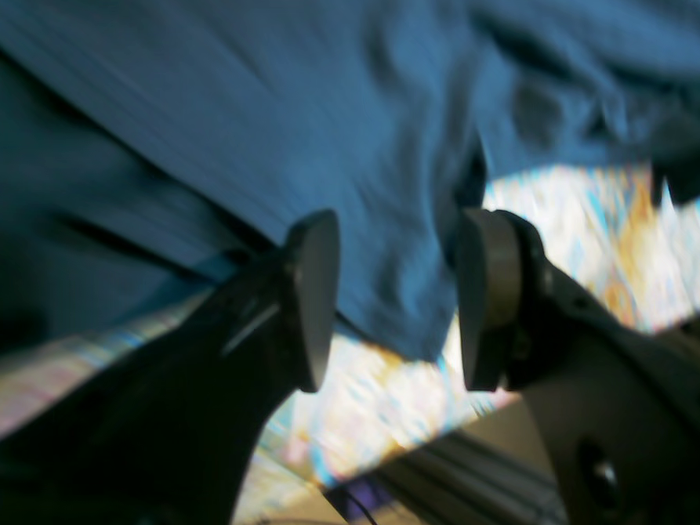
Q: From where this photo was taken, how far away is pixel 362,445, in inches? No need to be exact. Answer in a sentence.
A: From the lens, pixel 362,445 is about 8 in away.
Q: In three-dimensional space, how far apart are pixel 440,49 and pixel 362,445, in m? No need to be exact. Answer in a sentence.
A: The real-world distance between pixel 440,49 and pixel 362,445 is approximately 0.21 m.
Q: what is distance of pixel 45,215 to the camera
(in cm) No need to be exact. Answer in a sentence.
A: Measured from the camera, pixel 45,215 is 15 cm away.
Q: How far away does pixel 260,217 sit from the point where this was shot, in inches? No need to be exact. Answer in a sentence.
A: Seen from the camera, pixel 260,217 lies at a depth of 7 in.
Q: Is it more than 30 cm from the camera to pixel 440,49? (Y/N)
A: N
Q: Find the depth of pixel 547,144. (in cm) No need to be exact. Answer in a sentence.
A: From where the picture was taken, pixel 547,144 is about 29 cm away.
